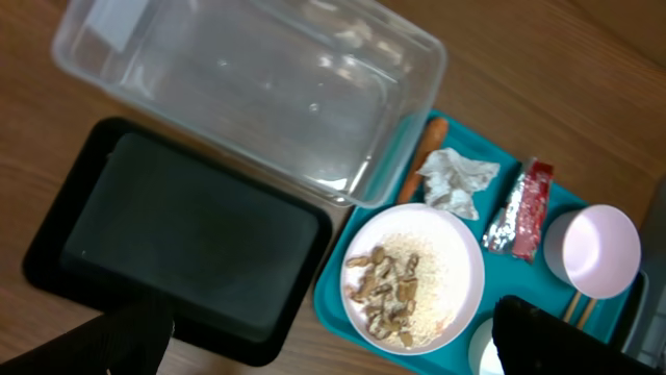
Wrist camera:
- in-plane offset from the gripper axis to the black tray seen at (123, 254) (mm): 232 left, 157 down
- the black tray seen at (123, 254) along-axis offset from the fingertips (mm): 229
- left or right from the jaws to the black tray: left
